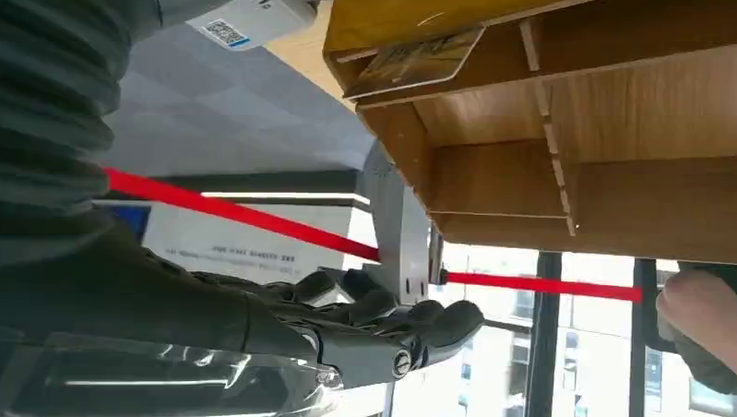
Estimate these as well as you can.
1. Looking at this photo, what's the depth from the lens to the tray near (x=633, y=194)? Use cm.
23.9
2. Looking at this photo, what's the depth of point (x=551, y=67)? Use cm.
16.7
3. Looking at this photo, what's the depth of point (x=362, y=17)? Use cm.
19.8
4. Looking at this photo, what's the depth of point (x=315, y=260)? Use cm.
346.5
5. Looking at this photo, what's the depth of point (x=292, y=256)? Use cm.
361.7
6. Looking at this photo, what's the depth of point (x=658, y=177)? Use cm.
23.4
